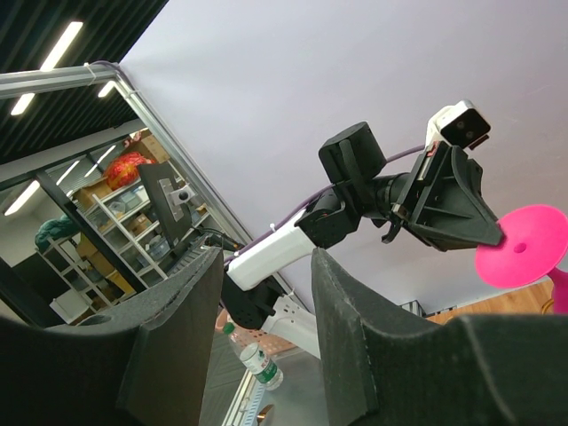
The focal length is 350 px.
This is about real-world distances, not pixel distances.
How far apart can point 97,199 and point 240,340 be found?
360.0cm

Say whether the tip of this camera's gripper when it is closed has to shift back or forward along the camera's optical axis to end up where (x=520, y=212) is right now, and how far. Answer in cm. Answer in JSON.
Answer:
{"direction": "forward", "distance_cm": 13.4}

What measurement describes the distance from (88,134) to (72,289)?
6.300ft

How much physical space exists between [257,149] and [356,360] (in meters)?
0.792

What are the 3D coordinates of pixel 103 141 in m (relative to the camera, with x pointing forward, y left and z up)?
(4.314, 2.239, 0.869)

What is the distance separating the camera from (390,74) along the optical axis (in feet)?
2.227

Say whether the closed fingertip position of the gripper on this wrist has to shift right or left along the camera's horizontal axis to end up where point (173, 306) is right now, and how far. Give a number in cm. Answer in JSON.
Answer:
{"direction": "left", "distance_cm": 2.0}

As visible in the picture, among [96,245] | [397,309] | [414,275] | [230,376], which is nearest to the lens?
[397,309]

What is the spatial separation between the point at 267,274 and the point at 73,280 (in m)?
4.272

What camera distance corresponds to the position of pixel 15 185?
374.9 cm

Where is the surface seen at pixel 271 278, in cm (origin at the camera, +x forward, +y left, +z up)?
(65.2, 1.9, -12.7)

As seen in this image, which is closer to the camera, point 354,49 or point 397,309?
point 397,309

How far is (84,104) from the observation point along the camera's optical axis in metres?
3.729

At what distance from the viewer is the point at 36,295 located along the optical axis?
11.662ft

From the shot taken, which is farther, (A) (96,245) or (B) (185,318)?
(A) (96,245)

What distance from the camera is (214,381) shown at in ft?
8.867

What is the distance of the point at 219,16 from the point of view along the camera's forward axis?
720 mm

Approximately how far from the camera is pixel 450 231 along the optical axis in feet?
1.075

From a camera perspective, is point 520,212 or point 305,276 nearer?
point 520,212

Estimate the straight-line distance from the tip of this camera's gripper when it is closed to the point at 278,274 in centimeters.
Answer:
84.3

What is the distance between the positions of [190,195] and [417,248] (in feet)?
1.941

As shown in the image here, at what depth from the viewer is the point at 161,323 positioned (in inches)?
2.90

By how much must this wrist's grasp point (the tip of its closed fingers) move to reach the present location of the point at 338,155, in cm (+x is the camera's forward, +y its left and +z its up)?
(28.3, -7.8, 8.8)

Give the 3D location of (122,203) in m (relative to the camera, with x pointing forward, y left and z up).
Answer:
(4.060, 1.882, 0.082)

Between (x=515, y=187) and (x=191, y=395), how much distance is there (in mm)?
801

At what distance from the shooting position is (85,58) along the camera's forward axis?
2974mm

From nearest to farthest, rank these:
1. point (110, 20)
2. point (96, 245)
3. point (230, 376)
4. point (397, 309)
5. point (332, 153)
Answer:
point (397, 309) → point (332, 153) → point (230, 376) → point (110, 20) → point (96, 245)
